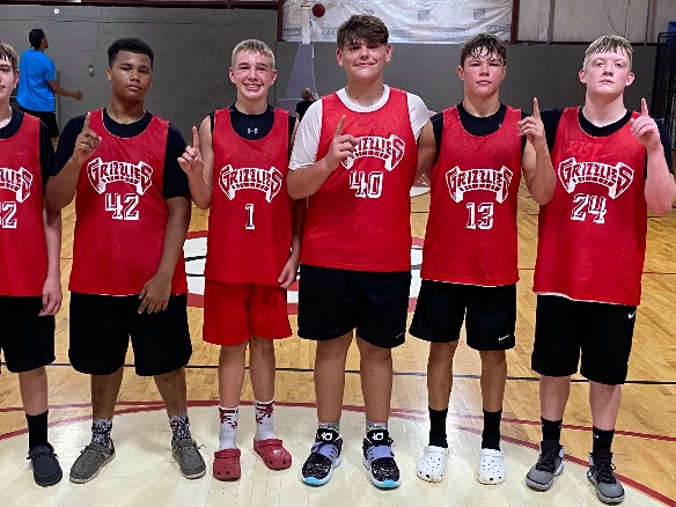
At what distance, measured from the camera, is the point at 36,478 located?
3.18m

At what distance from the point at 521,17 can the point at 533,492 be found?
13.4 m

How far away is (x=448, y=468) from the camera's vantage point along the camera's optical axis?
11.3 ft

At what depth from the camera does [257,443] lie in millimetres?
3484

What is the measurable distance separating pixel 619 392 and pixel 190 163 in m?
1.74

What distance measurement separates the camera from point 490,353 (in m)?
3.32

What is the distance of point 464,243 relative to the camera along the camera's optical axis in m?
3.19

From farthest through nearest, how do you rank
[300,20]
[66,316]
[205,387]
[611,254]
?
[300,20] > [66,316] > [205,387] > [611,254]

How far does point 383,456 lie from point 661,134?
1.47m

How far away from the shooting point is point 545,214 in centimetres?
324

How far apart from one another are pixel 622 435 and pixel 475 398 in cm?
69

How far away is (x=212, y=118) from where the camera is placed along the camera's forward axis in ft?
10.9

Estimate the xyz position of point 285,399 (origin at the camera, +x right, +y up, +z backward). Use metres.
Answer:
(-0.24, -0.67, -4.16)

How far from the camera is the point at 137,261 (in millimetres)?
3159

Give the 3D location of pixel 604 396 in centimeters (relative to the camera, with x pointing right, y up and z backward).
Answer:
(95, -51, -328)

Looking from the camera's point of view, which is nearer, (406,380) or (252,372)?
(252,372)

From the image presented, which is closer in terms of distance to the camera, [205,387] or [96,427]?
[96,427]

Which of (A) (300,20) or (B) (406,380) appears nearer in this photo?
(B) (406,380)

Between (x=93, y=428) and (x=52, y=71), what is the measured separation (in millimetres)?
8548

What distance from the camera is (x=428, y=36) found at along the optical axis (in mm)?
15438

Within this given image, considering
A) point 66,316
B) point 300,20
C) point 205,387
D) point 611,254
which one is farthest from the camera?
point 300,20

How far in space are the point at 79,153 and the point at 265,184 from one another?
0.66 meters

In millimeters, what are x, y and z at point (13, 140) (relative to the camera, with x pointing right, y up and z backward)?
(-1092, 380, -3036)
